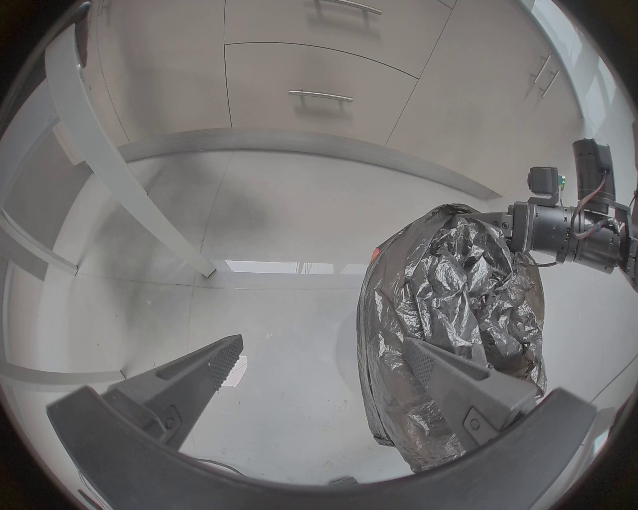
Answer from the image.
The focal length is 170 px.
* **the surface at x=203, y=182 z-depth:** 42.1 cm
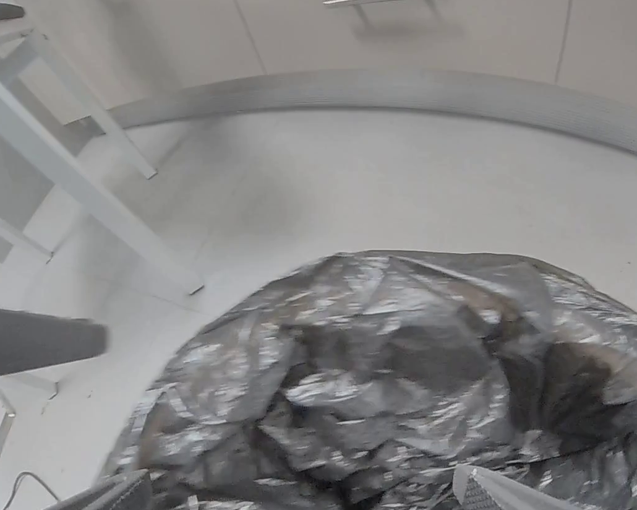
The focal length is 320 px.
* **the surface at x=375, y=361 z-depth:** 10.6 cm
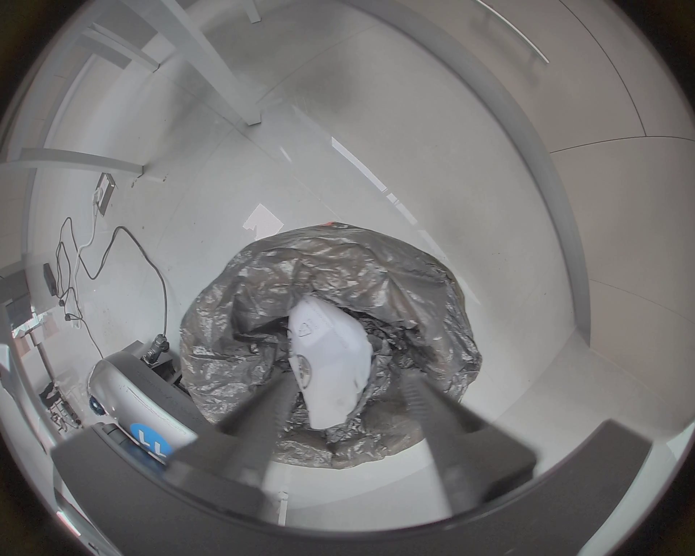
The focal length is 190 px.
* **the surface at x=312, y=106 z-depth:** 27.8 cm
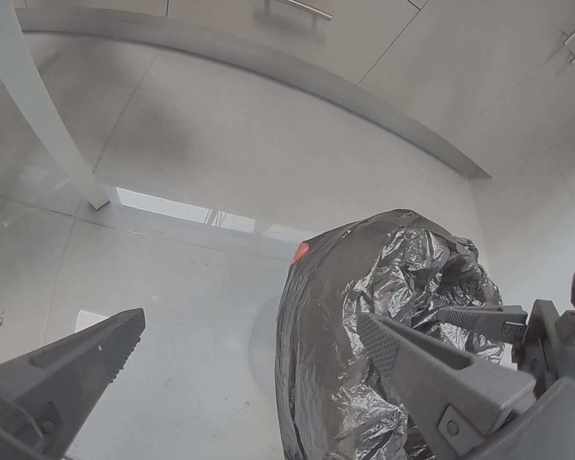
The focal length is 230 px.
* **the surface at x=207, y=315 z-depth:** 31.2 cm
